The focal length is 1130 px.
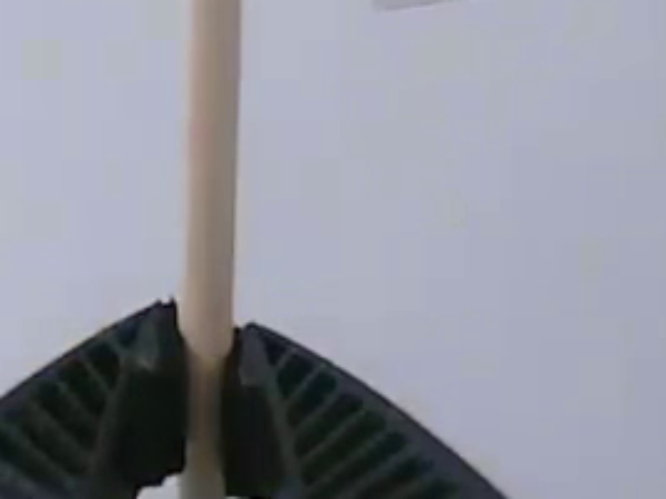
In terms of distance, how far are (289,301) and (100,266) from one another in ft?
0.274

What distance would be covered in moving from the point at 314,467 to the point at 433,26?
1.138 ft

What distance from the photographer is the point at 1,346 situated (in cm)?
50.3

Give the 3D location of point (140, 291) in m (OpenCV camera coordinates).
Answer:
(-0.082, 0.018, 0.484)

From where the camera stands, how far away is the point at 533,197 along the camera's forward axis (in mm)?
445

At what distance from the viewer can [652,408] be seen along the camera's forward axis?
1.510 feet

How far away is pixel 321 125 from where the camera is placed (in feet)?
1.477

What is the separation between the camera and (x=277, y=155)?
1.498 ft

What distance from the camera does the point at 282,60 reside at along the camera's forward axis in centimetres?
44.5

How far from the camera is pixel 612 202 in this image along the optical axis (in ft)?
1.441

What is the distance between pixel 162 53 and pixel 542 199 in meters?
0.161

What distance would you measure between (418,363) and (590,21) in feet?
0.505

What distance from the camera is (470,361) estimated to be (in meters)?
0.469

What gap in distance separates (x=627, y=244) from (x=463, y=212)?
2.45 inches

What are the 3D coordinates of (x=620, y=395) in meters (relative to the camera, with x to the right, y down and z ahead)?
(0.111, 0.056, 0.462)

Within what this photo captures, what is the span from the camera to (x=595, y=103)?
429mm

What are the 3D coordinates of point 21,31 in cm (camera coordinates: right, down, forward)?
(-13.0, -9.0, 45.6)

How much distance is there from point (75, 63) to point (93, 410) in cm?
36.8
